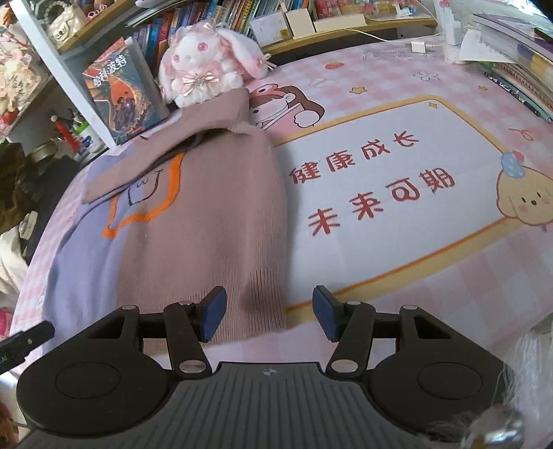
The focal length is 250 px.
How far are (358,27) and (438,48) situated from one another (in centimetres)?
18.4

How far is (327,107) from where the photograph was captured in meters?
0.301

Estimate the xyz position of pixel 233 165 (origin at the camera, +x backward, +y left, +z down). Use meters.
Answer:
(-0.275, 0.037, -0.070)

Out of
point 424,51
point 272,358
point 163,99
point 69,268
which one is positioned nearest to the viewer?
point 272,358

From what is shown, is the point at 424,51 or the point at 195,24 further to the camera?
the point at 195,24

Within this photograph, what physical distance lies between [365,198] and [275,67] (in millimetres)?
428

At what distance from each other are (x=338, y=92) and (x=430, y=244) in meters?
0.264

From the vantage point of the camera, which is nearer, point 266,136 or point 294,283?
point 294,283

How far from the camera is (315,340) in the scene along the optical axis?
0.482 feet

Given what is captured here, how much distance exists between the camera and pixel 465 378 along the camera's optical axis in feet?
0.134

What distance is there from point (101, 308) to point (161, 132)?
1.096 feet

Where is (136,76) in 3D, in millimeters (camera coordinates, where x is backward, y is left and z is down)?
(-425, 278, -325)

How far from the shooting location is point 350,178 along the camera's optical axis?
21.5 cm

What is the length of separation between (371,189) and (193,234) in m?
0.165

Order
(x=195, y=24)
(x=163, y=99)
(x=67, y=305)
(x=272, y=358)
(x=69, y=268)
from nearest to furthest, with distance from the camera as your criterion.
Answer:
(x=272, y=358)
(x=67, y=305)
(x=69, y=268)
(x=195, y=24)
(x=163, y=99)

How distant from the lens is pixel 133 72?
419 millimetres

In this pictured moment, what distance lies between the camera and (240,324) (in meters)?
0.168

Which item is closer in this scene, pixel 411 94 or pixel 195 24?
pixel 411 94

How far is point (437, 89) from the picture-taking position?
0.256m

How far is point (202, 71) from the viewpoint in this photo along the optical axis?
41.9 cm

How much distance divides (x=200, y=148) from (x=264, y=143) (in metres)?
0.102

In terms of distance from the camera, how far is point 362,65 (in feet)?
1.191

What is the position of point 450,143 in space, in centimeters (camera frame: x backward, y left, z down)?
(-19.7, -18.0, -8.5)
